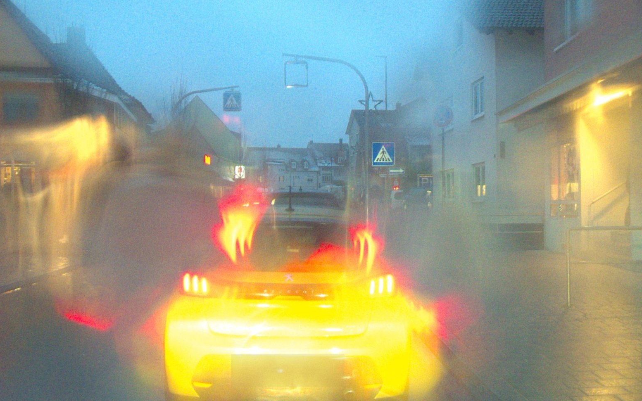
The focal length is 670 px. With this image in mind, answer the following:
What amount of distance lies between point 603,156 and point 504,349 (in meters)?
8.74

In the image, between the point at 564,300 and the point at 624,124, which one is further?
the point at 624,124

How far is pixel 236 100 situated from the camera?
28323mm

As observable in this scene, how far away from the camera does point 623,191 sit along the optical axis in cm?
1396

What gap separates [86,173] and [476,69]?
2210 centimetres

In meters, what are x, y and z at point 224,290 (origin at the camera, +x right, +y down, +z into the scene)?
(-0.62, 0.55, 4.28)

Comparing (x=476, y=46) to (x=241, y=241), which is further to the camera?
(x=476, y=46)

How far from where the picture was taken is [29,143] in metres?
33.6

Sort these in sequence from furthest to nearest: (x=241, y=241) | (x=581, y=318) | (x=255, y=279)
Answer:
(x=581, y=318) → (x=241, y=241) → (x=255, y=279)

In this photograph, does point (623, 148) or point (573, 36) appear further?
point (573, 36)

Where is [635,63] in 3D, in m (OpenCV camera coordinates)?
(4.89, -2.03, 10.46)

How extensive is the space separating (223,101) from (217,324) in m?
24.7

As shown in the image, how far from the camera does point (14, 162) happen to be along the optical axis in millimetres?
32664

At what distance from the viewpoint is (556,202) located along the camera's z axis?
16606 millimetres

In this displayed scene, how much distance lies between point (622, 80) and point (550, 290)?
365cm

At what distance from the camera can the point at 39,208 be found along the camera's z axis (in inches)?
1326

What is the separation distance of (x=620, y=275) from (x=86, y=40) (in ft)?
49.6

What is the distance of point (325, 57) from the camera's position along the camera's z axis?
2223 cm

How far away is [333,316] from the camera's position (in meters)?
4.25

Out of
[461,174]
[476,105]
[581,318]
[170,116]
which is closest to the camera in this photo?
[581,318]

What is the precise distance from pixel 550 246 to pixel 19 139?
2715 cm

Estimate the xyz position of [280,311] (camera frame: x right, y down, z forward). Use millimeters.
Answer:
(-257, 671, 4225)

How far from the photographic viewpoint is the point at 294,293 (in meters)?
4.24
